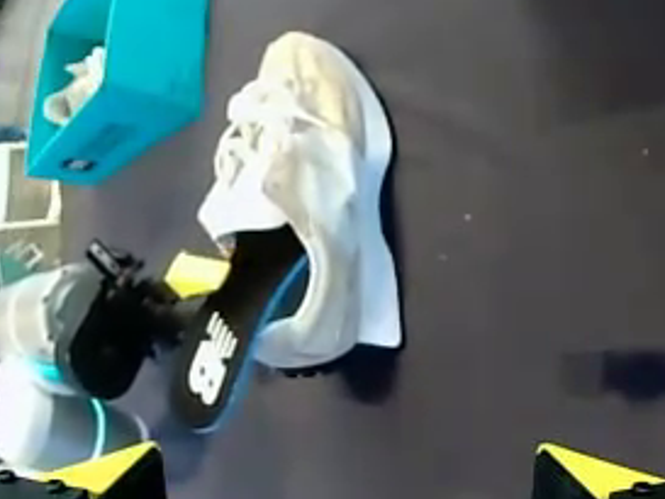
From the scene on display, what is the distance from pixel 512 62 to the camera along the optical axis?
334 mm

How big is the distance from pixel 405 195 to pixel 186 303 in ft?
0.61

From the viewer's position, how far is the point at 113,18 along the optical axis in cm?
51.8

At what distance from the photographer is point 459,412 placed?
34.4cm

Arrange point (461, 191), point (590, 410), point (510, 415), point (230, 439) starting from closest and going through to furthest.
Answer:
point (590, 410), point (510, 415), point (461, 191), point (230, 439)

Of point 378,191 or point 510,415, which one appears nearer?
point 510,415

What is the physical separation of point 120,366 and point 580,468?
1.202 ft

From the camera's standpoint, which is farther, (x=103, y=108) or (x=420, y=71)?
(x=103, y=108)

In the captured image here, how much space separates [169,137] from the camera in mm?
660

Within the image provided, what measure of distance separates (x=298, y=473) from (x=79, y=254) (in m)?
0.66

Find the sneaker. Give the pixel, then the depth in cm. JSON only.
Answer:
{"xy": [317, 171], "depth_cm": 36.2}

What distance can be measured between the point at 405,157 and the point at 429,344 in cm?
14.6

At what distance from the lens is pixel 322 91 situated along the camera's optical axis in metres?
0.38

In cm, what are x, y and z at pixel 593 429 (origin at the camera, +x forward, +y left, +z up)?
(27.7, -16.3, -11.2)

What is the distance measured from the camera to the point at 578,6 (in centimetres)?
29.8

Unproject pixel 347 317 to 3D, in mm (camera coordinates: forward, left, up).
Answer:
(360, -10, -48)

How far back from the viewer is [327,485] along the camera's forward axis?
425mm

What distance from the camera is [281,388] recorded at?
0.47m
